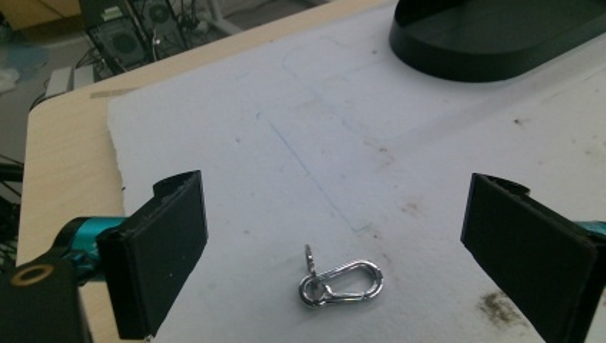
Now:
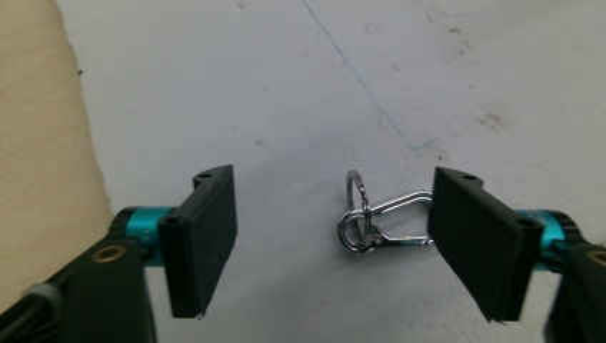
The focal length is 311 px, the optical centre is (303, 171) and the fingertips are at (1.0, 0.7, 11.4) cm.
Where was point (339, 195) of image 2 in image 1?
[302, 266]
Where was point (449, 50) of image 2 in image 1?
[379, 163]
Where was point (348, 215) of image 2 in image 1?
[307, 279]
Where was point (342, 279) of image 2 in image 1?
[304, 330]
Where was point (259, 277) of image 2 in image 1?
[240, 332]
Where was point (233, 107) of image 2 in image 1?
[229, 208]
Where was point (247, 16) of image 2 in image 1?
[242, 147]
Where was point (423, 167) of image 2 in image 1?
[363, 244]
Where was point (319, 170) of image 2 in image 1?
[288, 249]
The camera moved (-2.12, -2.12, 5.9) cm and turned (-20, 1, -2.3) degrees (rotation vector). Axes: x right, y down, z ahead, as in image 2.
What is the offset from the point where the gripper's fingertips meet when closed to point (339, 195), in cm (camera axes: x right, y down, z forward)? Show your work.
Same point in image 1: (302, 266)
Lens distortion: small
Without the rotation = (302, 266) rotated by (20, -1, 2.3) degrees = (295, 154)
Parallax in x = 295 − 339 = -44 px
Pixels from centre = 295 − 303 = -8 px
Depth = (focal length × move right − pixels from centre × move ahead) / parallax = (311 × (-2.12) − (-8) × 5.9) / (-44) = (-659.32 − (-47.2)) / (-44) = -612.12 / (-44) = 13.9 cm
Right of the camera = (x − centre x) × depth / focal length = (339 − 303) × 13.9 / 311 = 1.6 cm
Down from the camera = (y − centre y) × depth / focal length = (195 − 171) × 13.9 / 311 = 1.1 cm
Offset = (right, down, depth) − fingertips = (1.6, 1.1, 13.9) − (1.0, 0.7, 11.4) = (0.6, 0.4, 2.5) cm
Between the fingers? no
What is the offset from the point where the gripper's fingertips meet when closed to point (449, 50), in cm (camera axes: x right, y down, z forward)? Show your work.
Same point in image 1: (379, 163)
Lens distortion: small
Without the rotation = (379, 163) rotated by (20, -1, 2.3) degrees = (381, 52)
Parallax in x = 381 − 449 = -68 px
Pixels from centre = 381 − 303 = 78 px
Depth = (focal length × move right − pixels from centre × move ahead) / parallax = (311 × (-2.12) − 78 × 5.9) / (-68) = (-659.32 − 460.2) / (-68) = -1119.52 / (-68) = 16.5 cm
Right of the camera = (x − centre x) × depth / focal length = (449 − 303) × 16.5 / 311 = 7.7 cm
Down from the camera = (y − centre y) × depth / focal length = (50 − 171) × 16.5 / 311 = -6.4 cm
Offset = (right, down, depth) − fingertips = (7.7, -6.4, 16.5) − (1.0, 0.7, 11.4) = (6.7, -7.1, 5.1) cm
Between the fingers? no
